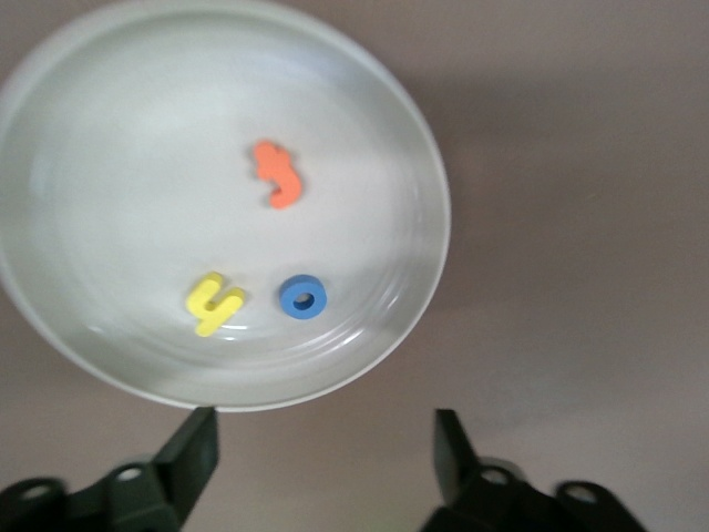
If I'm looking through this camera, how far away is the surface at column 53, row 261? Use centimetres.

Looks like 19.4 cm.

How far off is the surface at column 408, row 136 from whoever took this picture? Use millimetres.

192 mm.

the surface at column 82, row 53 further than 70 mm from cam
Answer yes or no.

Yes.

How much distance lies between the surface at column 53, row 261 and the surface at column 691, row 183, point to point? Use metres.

Roughly 0.341 m.

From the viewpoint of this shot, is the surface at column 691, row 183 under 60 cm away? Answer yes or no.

Yes.

